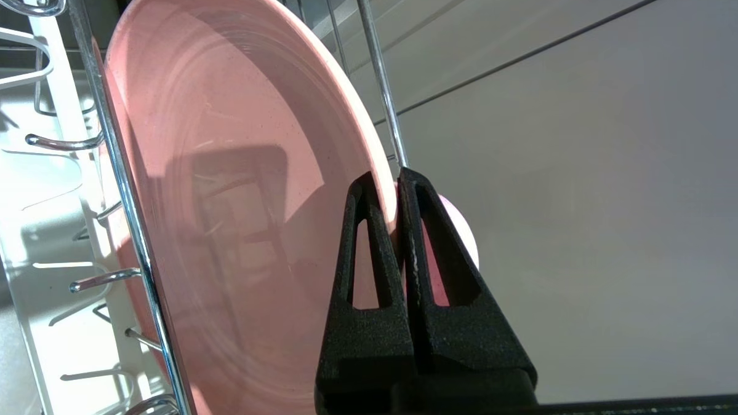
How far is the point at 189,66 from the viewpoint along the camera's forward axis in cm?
18.1

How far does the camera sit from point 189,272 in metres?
0.211

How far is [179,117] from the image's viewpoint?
19.5 cm

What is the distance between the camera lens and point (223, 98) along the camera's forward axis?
181mm

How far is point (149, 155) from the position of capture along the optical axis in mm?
204

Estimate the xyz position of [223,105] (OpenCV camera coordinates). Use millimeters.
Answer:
(-67, -47, 182)

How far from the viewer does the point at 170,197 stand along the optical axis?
207mm

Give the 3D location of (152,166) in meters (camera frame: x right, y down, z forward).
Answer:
(-0.112, -0.021, 0.205)

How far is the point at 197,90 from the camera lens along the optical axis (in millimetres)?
185

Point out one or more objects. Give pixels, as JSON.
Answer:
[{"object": "pink plate", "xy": [227, 184]}]

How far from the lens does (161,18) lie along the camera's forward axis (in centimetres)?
16.5
